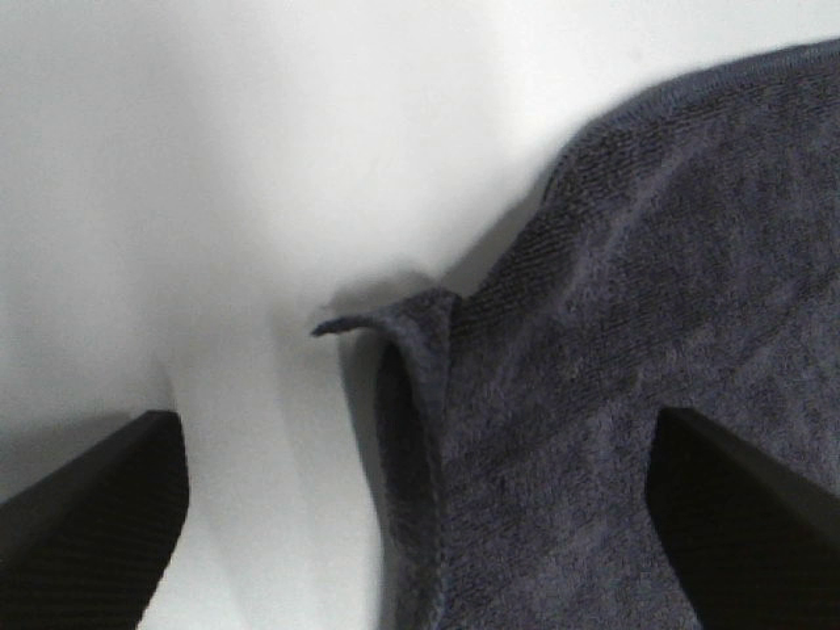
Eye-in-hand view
> How does the arm need to move the fingertips, in the gripper frame, to reach the towel at <421, 341> (mm)? Format: JSON Count left and up and forward as positive.
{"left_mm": -1, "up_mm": 16, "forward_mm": 17}
